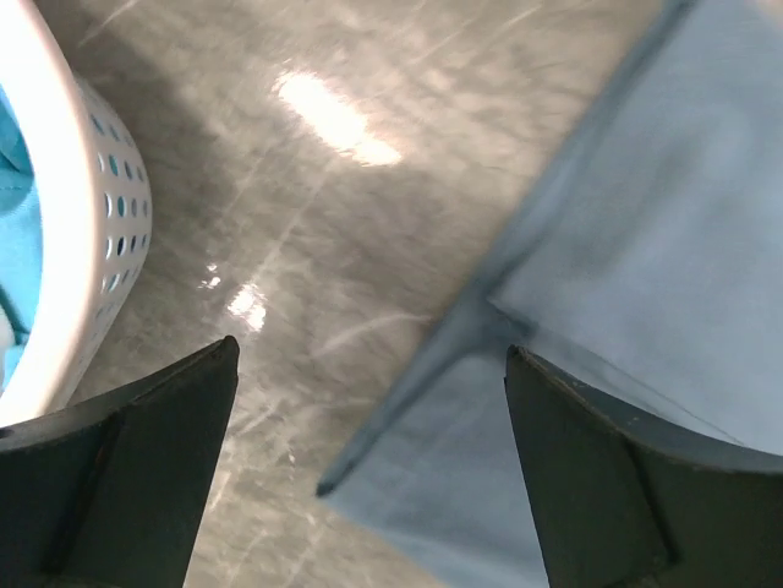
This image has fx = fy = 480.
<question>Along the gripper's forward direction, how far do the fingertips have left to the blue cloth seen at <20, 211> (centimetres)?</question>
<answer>2.6</answer>
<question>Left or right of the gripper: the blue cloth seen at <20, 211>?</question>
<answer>left</answer>
